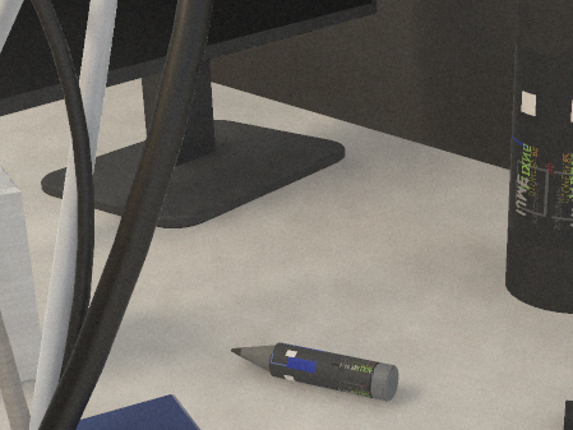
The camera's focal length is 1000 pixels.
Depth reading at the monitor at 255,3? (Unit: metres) 0.847
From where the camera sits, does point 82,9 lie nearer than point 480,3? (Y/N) Y
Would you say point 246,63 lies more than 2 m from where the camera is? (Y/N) N
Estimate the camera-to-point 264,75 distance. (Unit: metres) 1.276
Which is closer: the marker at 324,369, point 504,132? marker at 324,369
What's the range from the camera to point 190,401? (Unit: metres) 0.503
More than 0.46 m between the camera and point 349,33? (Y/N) Y
